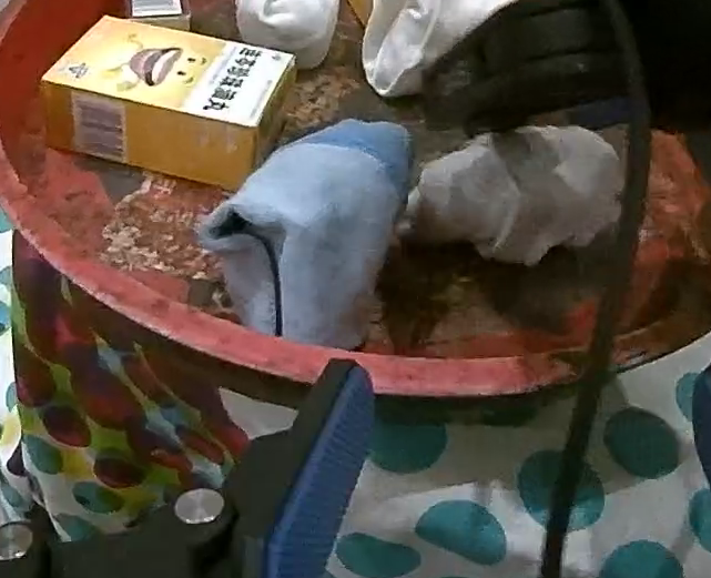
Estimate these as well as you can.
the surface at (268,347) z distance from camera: 0.15 m.
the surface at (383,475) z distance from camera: 0.18 m.
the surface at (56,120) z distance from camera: 0.23 m.
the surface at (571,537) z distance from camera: 0.17 m.
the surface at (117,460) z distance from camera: 0.28 m.
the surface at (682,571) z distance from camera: 0.16 m.
